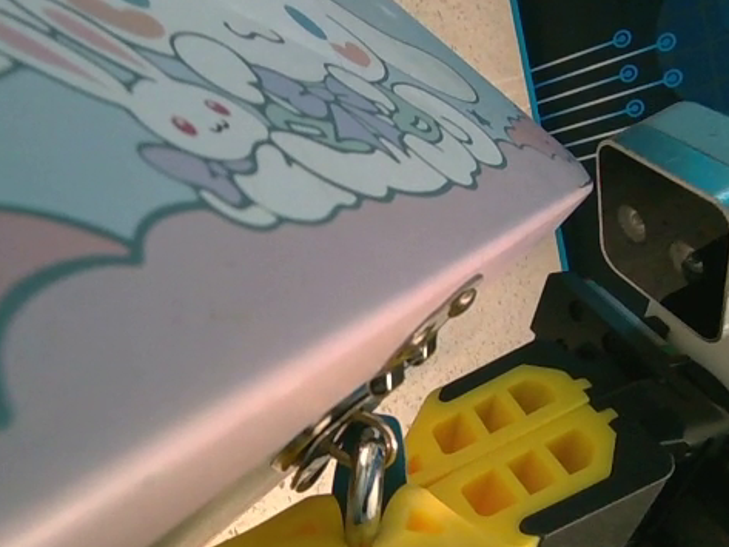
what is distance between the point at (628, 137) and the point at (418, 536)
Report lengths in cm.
10.8 cm.
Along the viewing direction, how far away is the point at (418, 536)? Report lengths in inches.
2.9 in.
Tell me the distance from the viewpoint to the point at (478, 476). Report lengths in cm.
14.6 cm.
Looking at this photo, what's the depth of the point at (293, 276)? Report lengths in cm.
6.6 cm.
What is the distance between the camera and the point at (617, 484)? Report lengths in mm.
137 mm.
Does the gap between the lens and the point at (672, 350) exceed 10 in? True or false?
False.
